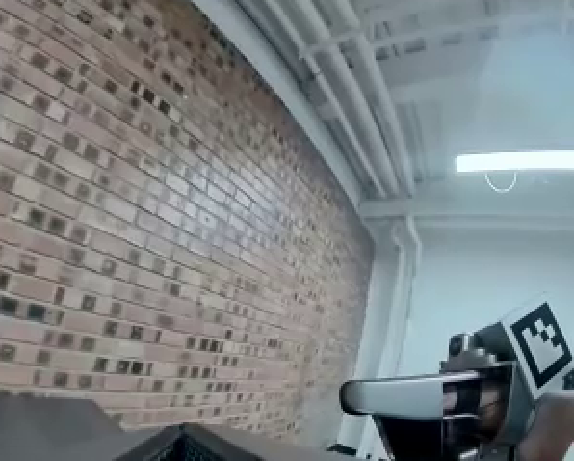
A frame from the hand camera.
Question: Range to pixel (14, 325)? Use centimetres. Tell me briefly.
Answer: About 48.5 centimeters.

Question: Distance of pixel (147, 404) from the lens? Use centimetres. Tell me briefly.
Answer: Maybe 83.0 centimeters.

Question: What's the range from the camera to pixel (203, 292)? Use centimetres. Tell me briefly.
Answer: Roughly 110.1 centimeters from the viewpoint.

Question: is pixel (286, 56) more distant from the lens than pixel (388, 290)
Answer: No

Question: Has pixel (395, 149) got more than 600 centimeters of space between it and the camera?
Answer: No

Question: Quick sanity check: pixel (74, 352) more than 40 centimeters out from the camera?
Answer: Yes

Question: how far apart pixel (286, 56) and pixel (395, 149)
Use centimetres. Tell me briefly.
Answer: Around 103.9 centimeters.

